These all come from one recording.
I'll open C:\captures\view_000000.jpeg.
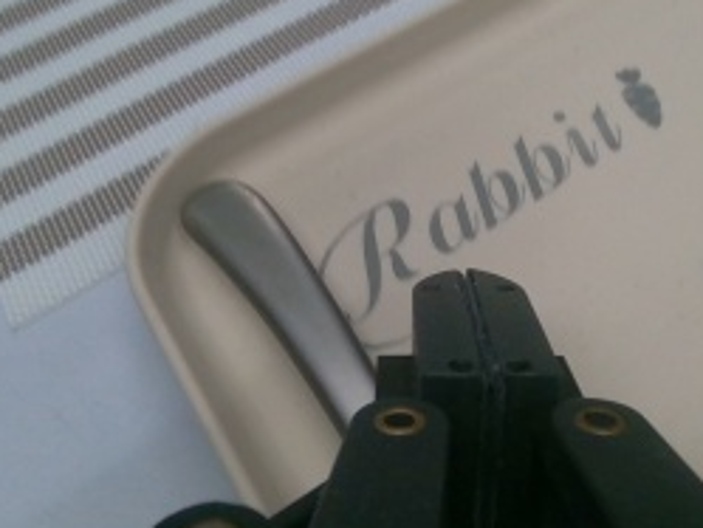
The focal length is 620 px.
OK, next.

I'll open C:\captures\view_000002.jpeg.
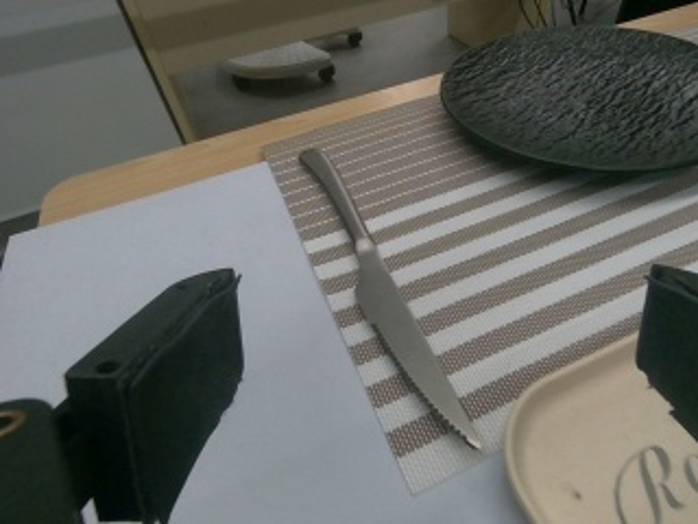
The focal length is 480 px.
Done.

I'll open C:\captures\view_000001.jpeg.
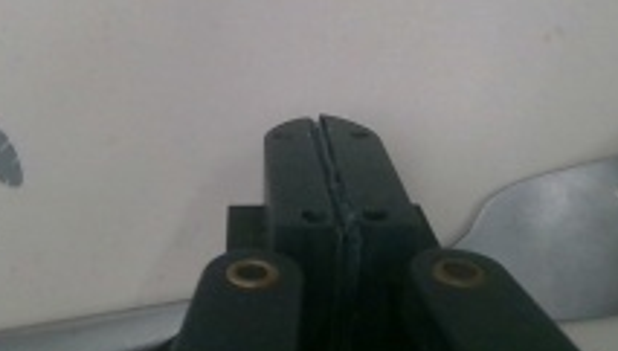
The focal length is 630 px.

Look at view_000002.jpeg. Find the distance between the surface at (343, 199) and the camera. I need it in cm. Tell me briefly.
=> 28.7 centimetres or so.
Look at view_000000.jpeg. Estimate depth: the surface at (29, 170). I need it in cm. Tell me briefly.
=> Estimated at 16.8 centimetres.
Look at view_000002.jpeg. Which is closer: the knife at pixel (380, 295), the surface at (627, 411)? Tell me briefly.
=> The surface at (627, 411), I think.
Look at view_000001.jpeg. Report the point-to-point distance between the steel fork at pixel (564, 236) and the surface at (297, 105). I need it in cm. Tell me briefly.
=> Close to 5.1 centimetres.
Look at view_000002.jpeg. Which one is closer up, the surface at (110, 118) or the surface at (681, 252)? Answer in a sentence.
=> That's the surface at (681, 252).
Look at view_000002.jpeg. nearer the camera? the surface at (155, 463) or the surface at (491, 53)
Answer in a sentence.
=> Pretty sure it's the surface at (155, 463).
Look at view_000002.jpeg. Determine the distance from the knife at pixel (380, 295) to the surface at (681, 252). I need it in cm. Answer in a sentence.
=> I get 15.5 centimetres.
